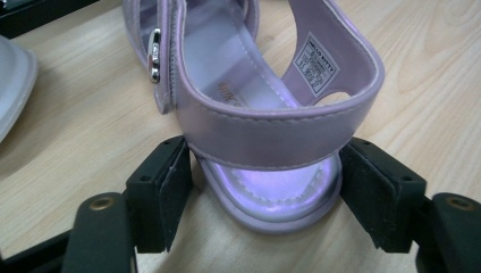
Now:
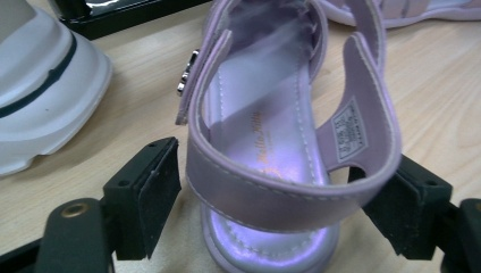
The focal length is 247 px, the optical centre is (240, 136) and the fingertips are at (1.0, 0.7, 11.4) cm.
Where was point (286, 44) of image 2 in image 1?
[219, 10]
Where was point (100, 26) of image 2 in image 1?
[21, 21]
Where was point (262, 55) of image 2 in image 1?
[198, 28]
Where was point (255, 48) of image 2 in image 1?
[189, 22]
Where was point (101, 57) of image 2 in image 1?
[20, 52]
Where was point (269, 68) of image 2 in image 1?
[211, 39]
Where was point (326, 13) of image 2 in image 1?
out of view
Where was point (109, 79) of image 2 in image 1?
[34, 75]
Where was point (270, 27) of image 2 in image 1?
out of view
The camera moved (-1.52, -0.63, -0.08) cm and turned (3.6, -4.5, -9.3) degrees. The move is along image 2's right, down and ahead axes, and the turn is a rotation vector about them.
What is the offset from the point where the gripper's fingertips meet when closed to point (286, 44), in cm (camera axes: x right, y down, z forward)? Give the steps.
Same point in image 1: (219, 10)
Lens distortion: small
Corrected for the turn = (219, 10) rotated by (-3.6, 4.5, 9.3) degrees = (257, 29)
Disparity in x = 257 - 286 = -29 px
Pixels from centre = 257 - 240 = 17 px
Depth = (focal length * move right - pixels from centre * move ahead) / disparity = (247 * (-1.52) - 17 * (-0.08)) / (-29) = (-375.44 - (-1.36)) / (-29) = -374.08 / (-29) = 12.9 cm
Right of the camera = (x - centre x) * depth / focal length = (286 - 240) * 12.9 / 247 = 2.4 cm
Down from the camera = (y - centre y) * depth / focal length = (44 - 136) * 12.9 / 247 = -4.8 cm
From the fingertips = (right, down, depth) - fingertips = (2.4, -4.8, 12.9) - (1.0, 0.7, 11.4) = (1.4, -5.5, 1.5) cm
Would the fingertips close on that exact spot? no
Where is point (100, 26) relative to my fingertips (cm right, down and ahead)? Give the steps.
Same point in image 1: (21, 21)
Lens distortion: small
Corrected for the turn = (21, 21) rotated by (-3.6, 4.5, 9.3) degrees = (77, 16)
Disparity in x = 77 - 100 = -23 px
Pixels from centre = 77 - 240 = -163 px
Depth = (focal length * move right - pixels from centre * move ahead) / disparity = (247 * (-1.52) - (-163) * (-0.08)) / (-23) = (-375.44 - 13.04) / (-23) = -388.48 / (-23) = 16.9 cm
Right of the camera = (x - centre x) * depth / focal length = (100 - 240) * 16.9 / 247 = -9.6 cm
Down from the camera = (y - centre y) * depth / focal length = (26 - 136) * 16.9 / 247 = -7.5 cm
From the fingertips = (right, down, depth) - fingertips = (-9.6, -7.5, 16.9) - (1.0, 0.7, 11.4) = (-10.6, -8.2, 5.5) cm
Would the fingertips close on that exact spot? no
